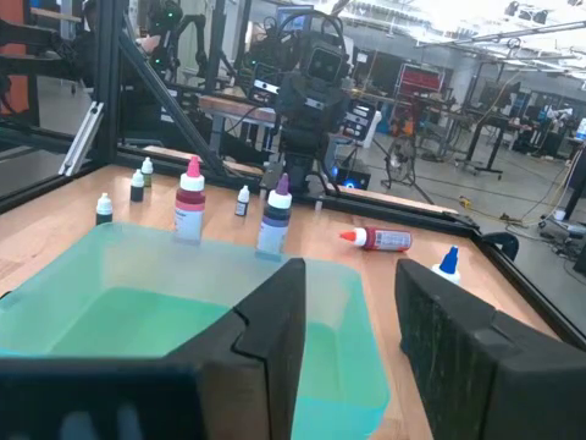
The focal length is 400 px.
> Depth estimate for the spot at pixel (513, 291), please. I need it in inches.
23.0 in.
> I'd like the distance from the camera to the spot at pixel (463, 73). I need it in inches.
About 167.8 in.
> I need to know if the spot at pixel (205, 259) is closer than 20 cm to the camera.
No.
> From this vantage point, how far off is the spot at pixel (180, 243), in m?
Approximately 0.392 m.
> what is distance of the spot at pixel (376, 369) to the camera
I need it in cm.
Approximately 26.8 cm.
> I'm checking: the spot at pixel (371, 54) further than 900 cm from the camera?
No.
